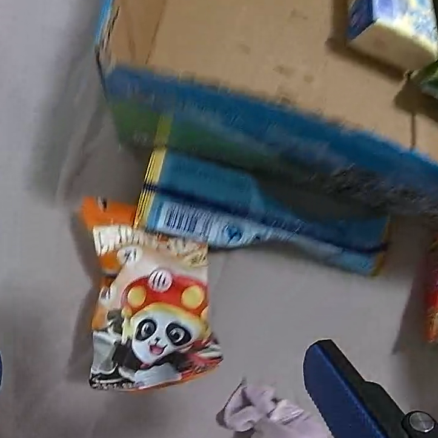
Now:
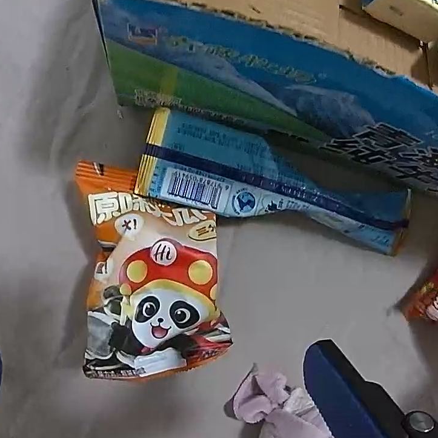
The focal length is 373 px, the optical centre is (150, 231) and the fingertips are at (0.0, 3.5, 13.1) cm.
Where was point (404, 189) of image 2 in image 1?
[383, 215]
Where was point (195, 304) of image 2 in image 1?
[189, 325]
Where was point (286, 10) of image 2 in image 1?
[274, 49]
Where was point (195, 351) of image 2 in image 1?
[188, 366]
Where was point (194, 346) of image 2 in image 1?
[187, 362]
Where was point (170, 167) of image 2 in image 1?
[166, 202]
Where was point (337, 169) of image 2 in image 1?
[319, 199]
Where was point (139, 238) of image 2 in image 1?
[139, 267]
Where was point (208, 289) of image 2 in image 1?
[199, 311]
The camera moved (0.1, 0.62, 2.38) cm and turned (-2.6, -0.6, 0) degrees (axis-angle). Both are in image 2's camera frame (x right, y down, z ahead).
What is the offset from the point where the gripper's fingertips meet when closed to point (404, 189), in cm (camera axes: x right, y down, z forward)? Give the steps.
Same point in image 1: (383, 215)
Lens distortion: too large to triangulate
Estimated depth ≈ 21.5 cm
Right of the camera ≈ 17.8 cm
Down from the camera ≈ -3.0 cm
Offset = (right, down, depth) - fingertips = (17.8, -3.0, 21.5) - (0.0, 3.5, 13.1) = (17.8, -6.5, 8.4) cm
Between the fingers? no
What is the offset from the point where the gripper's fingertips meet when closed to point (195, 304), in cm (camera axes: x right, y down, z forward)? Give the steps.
Same point in image 1: (189, 325)
Lens distortion: small
Corrected for the turn = (189, 325) rotated by (2.6, 0.6, 0) degrees = (193, 307)
Parallax in y = 307 - 304 = 3 px, too small to triangulate
Estimated depth ≈ 18.5 cm
Right of the camera = (x - centre x) * depth / focal length = (195 - 150) * 18.5 / 373 = 2.2 cm
Down from the camera = (y - centre y) * depth / focal length = (304 - 231) * 18.5 / 373 = 3.6 cm
Offset = (right, down, depth) - fingertips = (2.2, 3.6, 18.5) - (0.0, 3.5, 13.1) = (2.2, 0.1, 5.4) cm
Between the fingers? no
